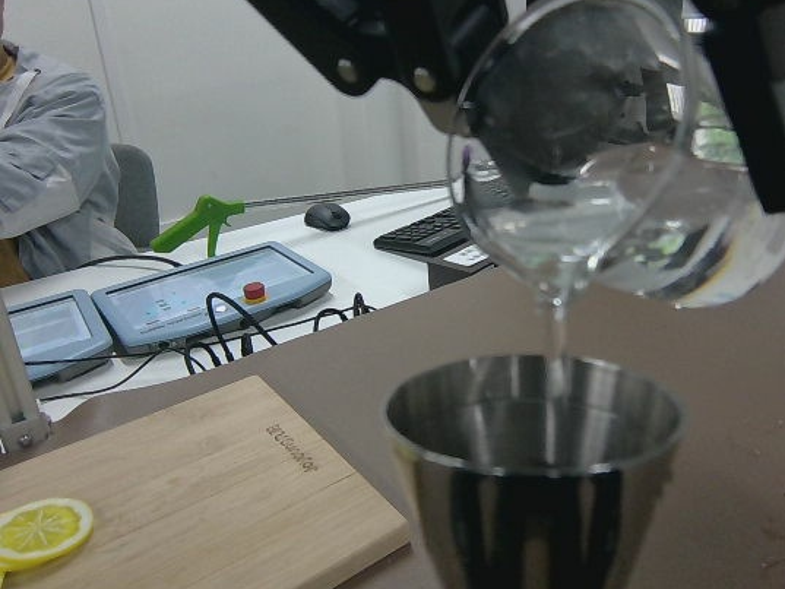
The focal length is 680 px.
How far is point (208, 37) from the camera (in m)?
2.438
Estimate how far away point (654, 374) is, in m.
0.608
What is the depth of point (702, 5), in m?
0.112
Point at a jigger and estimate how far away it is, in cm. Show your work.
Location: (534, 483)
Opposite edges: (405, 485), (662, 485)
Size in the image = 662 - 405 = 257 px
Physical size ≈ 4.0 cm
Depth = focal length · physical size / size in the image = 680 · 4.0 / 257 = 10.6 cm
